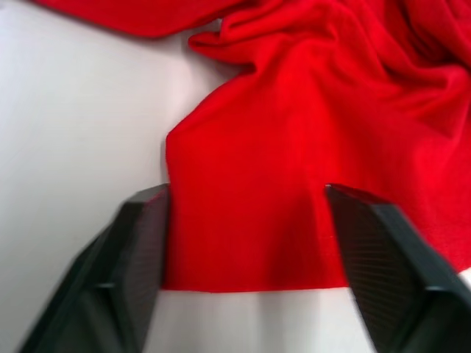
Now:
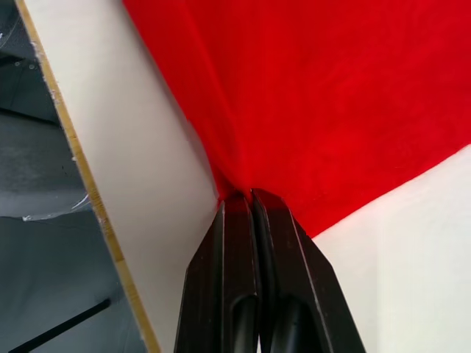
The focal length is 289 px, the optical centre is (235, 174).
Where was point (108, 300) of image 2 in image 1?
out of view
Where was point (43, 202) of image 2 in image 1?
out of view
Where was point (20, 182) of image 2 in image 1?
out of view
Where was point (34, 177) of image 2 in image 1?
out of view
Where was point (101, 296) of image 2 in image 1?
out of view
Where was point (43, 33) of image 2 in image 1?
out of view
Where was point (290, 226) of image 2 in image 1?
on the gripper
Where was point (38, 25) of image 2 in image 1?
out of view
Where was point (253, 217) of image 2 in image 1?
on the gripper
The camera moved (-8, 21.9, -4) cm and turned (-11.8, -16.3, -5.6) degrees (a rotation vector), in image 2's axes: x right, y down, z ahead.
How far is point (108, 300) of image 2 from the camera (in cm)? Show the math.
In image 1: out of view, so can't triangulate
Depth by eye: about 75.5 cm
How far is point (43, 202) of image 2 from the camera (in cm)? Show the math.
In image 1: out of view, so can't triangulate
Depth by eye: about 26.3 cm
